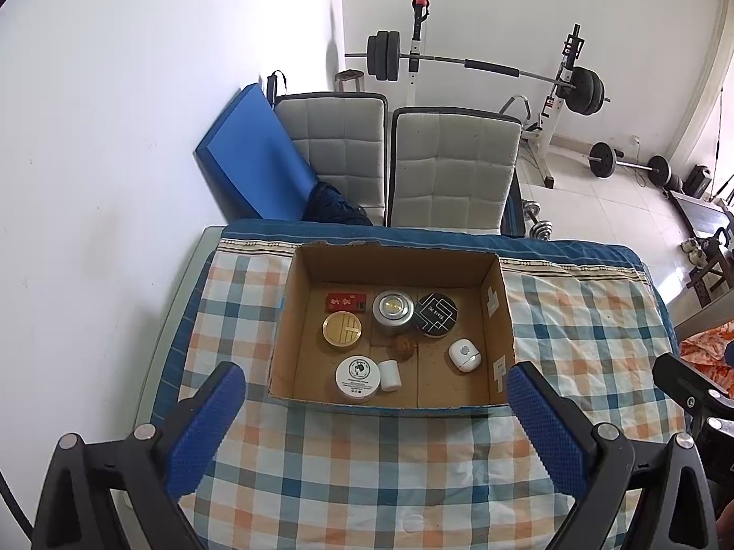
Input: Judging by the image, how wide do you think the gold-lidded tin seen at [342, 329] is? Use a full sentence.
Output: In reality, the gold-lidded tin seen at [342, 329] is 65 mm wide.
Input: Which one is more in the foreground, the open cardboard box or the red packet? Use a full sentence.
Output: In this photo, of the open cardboard box and the red packet, the one closer to the camera is the open cardboard box.
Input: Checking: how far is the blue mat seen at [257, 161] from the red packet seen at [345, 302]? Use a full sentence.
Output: The segment joining the blue mat and the red packet has a length of 505 mm.
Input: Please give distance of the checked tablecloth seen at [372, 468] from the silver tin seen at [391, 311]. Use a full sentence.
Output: distance from the checked tablecloth to the silver tin seen at [391, 311] is roughly 251 mm
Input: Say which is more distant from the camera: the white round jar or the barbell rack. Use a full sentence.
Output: Between the white round jar and the barbell rack, the object deeper in the scene is the barbell rack.
